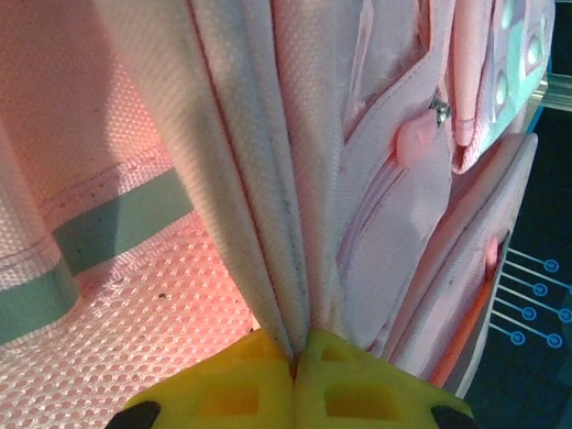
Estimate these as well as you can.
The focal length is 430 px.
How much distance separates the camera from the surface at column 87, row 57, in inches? Approximately 3.0 in.
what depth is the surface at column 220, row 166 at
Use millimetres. Roughly 70 mm from the viewpoint.
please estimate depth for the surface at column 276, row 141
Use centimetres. Around 7.4 cm.
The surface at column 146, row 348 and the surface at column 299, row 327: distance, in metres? Looks like 0.041 m.
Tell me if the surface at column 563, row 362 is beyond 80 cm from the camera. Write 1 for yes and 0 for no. 0
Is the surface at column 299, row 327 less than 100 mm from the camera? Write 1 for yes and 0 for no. 1
